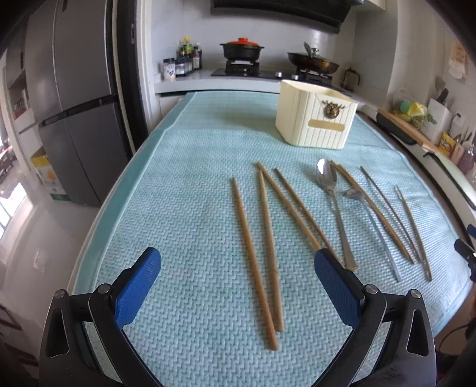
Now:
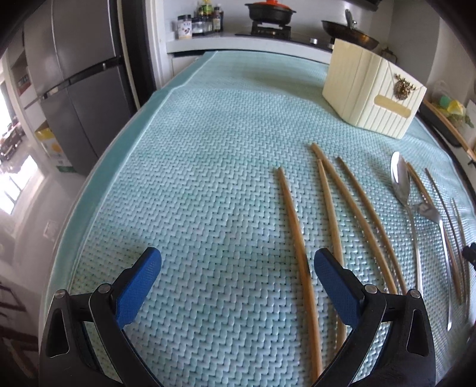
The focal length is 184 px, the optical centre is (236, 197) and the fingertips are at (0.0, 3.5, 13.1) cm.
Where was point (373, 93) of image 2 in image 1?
[306, 119]
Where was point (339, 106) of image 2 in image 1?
[284, 132]
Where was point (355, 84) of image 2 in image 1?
[292, 114]
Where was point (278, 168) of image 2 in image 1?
[232, 178]
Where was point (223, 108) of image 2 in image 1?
[201, 144]
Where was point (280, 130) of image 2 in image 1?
[238, 156]
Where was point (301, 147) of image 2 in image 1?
[250, 165]
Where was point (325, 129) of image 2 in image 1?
[270, 151]
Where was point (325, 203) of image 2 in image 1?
[262, 200]
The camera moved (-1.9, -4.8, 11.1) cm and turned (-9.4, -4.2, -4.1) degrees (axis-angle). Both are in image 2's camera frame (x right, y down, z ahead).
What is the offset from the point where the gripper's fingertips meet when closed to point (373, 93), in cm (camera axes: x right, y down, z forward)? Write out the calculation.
Match in image 1: (306, 119)
Lens distortion: too large to triangulate
Estimated depth ≈ 17.5 cm
Right of the camera ≈ 19.3 cm
Down from the camera ≈ -14.7 cm
From the fingertips = (right, down, depth) − fingertips = (19.3, -14.7, 17.5) − (0.0, 3.5, 13.1) = (19.3, -18.2, 4.4) cm
Between the fingers? no
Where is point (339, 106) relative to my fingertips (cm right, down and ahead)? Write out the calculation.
Match in image 1: (284, 132)
Lens distortion: too large to triangulate
Estimated depth ≈ 23.6 cm
Right of the camera ≈ 16.5 cm
Down from the camera ≈ -14.6 cm
From the fingertips = (right, down, depth) − fingertips = (16.5, -14.6, 23.6) − (0.0, 3.5, 13.1) = (16.5, -18.1, 10.5) cm
Between the fingers? no
